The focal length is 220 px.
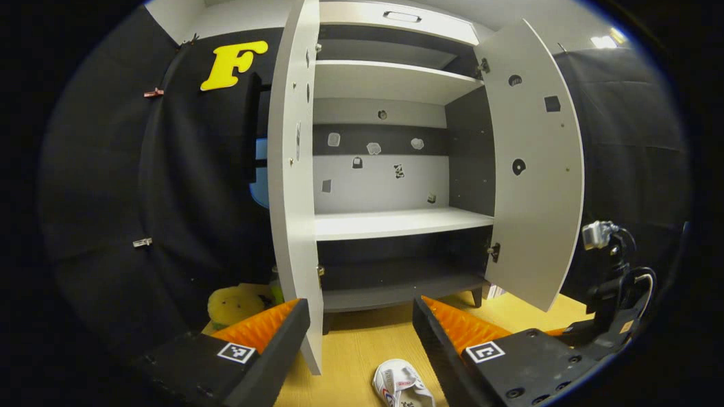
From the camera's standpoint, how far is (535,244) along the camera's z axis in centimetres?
35.3

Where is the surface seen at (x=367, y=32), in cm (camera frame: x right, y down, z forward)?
(1.8, -55.7, 44.5)

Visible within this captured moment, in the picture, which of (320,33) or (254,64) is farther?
(254,64)

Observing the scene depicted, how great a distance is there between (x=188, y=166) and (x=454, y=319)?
0.96 m

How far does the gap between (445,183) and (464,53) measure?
547 mm

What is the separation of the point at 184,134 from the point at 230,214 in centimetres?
44.3

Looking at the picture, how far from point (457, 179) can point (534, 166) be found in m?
0.34

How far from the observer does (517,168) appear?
0.41m

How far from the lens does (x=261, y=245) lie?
752 millimetres

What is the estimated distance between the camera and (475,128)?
0.56 metres

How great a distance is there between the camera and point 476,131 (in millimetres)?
565

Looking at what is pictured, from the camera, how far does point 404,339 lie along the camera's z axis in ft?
1.47

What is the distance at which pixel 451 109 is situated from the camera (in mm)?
673

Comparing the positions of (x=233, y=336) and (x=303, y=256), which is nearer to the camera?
(x=233, y=336)

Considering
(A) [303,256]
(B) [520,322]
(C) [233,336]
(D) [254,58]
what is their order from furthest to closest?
1. (D) [254,58]
2. (B) [520,322]
3. (A) [303,256]
4. (C) [233,336]

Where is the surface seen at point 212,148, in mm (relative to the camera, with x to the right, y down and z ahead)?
(-578, -239, 682)

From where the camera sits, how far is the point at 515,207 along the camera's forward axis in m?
0.42
